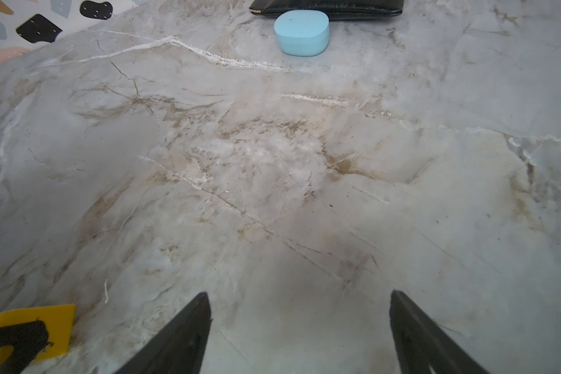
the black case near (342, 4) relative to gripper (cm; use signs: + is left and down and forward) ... (-4, -14, 22)
